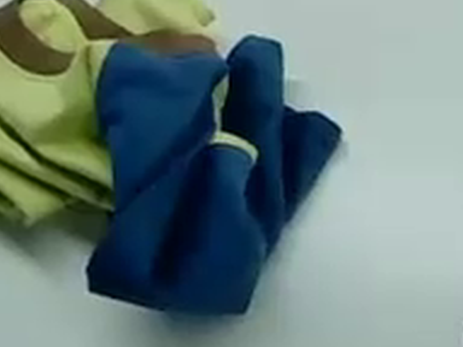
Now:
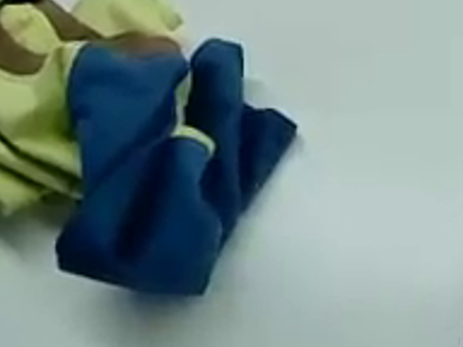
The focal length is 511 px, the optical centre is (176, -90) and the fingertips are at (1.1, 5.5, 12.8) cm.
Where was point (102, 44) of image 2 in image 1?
[132, 42]
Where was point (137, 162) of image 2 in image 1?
[177, 173]
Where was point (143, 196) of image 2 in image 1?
[183, 210]
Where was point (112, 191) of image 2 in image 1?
[149, 204]
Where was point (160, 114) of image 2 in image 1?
[198, 119]
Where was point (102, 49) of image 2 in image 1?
[132, 47]
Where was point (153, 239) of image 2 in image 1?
[193, 257]
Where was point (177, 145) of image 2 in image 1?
[218, 154]
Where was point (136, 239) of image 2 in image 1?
[175, 258]
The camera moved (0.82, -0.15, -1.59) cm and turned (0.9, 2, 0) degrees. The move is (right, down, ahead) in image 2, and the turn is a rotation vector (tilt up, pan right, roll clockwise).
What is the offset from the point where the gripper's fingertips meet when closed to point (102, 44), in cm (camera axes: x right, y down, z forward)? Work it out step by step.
Same point in image 1: (132, 42)
Lens distortion: too large to triangulate
Estimated depth ≈ 22.4 cm
Right of the camera ≈ -3.4 cm
Down from the camera ≈ 6.1 cm
From the fingertips = (right, down, depth) - fingertips = (-3.4, 6.1, 22.4) - (1.1, 5.5, 12.8) = (-4.5, 0.6, 9.6) cm
Between the fingers? no
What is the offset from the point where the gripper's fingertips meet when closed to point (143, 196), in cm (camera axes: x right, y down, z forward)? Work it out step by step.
Same point in image 1: (183, 210)
Lens distortion: too large to triangulate
Estimated depth ≈ 14.9 cm
Right of the camera ≈ -1.1 cm
Down from the camera ≈ 9.4 cm
From the fingertips = (right, down, depth) - fingertips = (-1.1, 9.4, 14.9) - (1.1, 5.5, 12.8) = (-2.2, 3.9, 2.1) cm
Between the fingers? no
